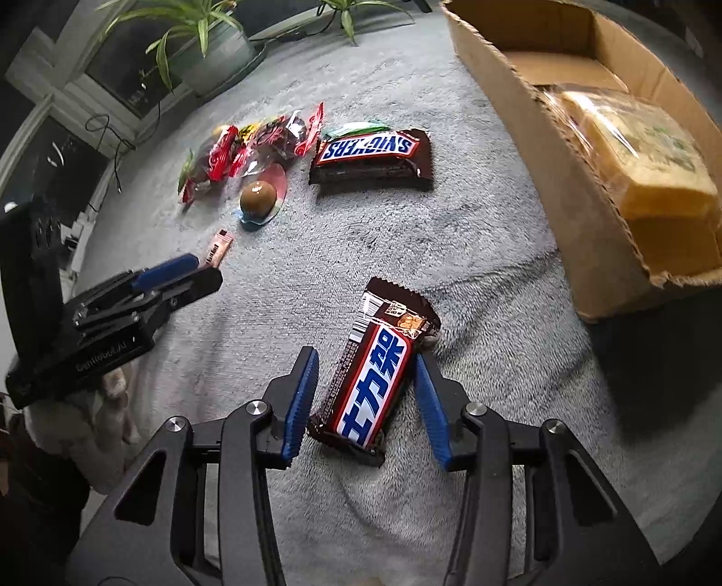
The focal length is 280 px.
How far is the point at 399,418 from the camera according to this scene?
0.12m

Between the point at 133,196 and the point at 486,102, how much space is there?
513 millimetres

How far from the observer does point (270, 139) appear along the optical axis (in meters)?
0.18

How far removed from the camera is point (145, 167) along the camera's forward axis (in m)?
0.36

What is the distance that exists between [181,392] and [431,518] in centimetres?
19.2

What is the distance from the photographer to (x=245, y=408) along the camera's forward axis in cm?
7.5

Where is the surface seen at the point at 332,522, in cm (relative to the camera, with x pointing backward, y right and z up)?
(-11.0, -1.6, -13.0)

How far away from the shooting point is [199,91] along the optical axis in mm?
317

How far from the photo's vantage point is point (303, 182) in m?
0.19

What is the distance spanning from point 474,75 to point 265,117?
0.675ft

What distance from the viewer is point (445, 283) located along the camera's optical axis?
0.13 m

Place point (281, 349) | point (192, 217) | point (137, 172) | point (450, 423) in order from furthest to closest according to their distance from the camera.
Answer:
point (137, 172), point (192, 217), point (281, 349), point (450, 423)

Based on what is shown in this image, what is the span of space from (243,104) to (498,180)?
1.035 feet

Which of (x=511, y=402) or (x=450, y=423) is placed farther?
(x=511, y=402)

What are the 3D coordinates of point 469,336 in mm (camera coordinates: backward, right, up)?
(-120, 49, -24)

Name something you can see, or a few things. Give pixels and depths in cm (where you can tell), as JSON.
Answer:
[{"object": "wrapped yellow cake", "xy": [654, 180]}, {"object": "cardboard box", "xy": [519, 112], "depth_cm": 10.4}]

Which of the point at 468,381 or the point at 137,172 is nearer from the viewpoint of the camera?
the point at 468,381

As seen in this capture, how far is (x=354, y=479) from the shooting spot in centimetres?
11.5
